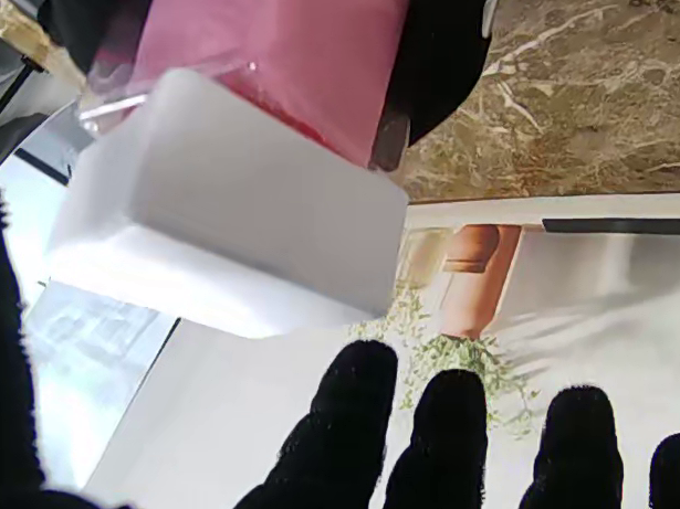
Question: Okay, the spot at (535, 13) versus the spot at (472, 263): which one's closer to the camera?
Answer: the spot at (535, 13)

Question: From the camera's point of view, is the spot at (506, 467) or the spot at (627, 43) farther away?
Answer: the spot at (506, 467)

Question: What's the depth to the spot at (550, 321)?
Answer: 67.3 cm

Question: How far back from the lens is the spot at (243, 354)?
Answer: 102.2 cm

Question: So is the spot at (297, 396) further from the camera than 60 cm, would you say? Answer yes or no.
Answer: yes

